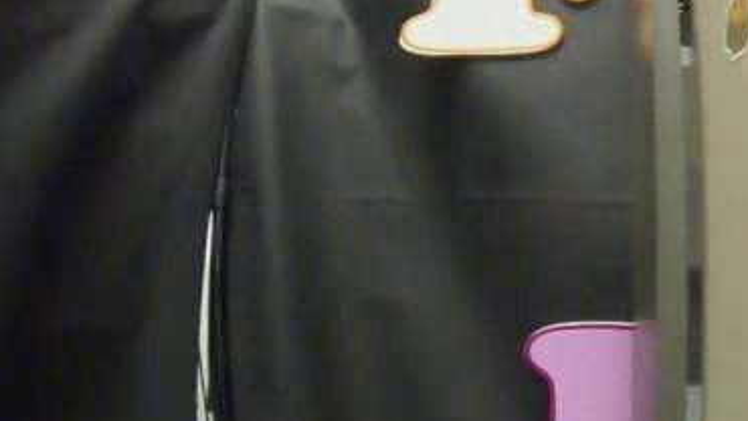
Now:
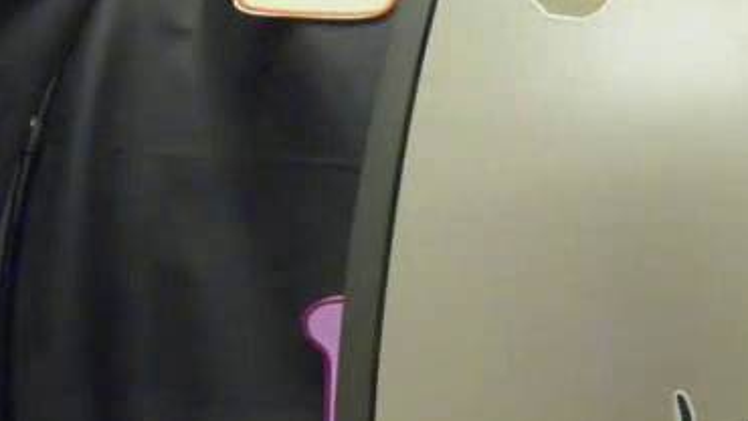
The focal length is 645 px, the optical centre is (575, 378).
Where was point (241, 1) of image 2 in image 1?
[406, 41]
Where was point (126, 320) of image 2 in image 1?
[344, 361]
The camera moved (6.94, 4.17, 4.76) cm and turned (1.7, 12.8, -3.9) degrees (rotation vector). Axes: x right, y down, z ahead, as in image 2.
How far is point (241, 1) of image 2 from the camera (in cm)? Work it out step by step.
Match in image 1: (406, 41)
Lens distortion: too large to triangulate
Depth by eye ≈ 50.6 cm
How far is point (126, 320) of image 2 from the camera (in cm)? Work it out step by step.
Match in image 1: (344, 361)
Lens distortion: too large to triangulate
Depth by eye ≈ 53.2 cm
